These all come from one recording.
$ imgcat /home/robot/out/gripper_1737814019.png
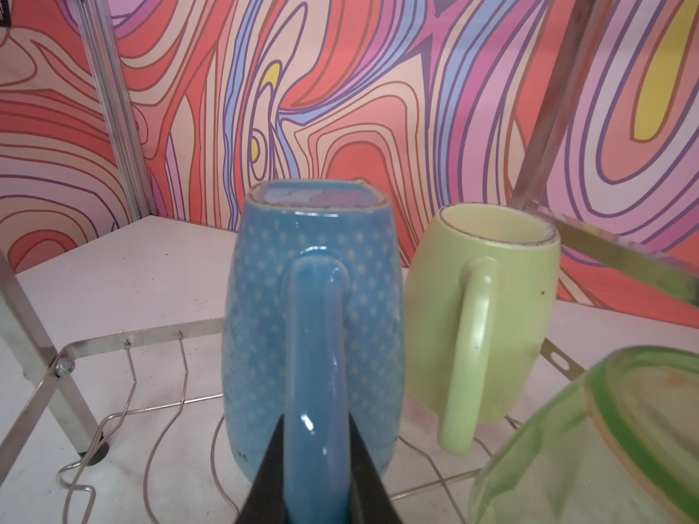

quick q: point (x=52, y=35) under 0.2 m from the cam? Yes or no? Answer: No
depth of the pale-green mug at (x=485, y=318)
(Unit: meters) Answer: Approximately 0.140 m
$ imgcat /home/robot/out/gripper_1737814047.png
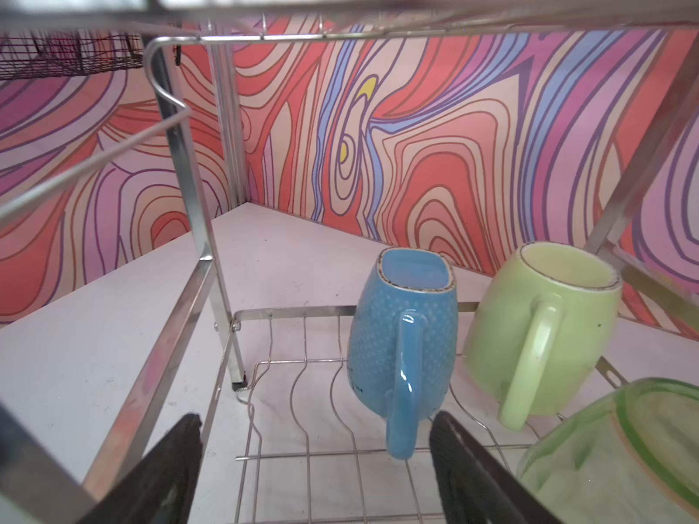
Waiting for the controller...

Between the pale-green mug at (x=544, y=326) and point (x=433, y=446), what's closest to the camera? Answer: Point (x=433, y=446)
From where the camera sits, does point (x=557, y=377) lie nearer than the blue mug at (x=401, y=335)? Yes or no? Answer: No
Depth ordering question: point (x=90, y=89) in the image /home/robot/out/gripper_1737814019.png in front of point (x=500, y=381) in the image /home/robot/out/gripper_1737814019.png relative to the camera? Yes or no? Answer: No
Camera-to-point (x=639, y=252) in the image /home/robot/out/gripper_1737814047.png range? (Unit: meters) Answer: Approximately 0.428 m
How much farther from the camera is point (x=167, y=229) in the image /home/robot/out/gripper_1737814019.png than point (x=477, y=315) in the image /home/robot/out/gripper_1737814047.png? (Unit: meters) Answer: 0.232 m
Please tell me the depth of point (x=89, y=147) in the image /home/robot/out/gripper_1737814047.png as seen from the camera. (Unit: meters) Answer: Approximately 0.405 m
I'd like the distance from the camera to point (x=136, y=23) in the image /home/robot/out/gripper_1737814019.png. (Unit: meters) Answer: Approximately 0.428 m
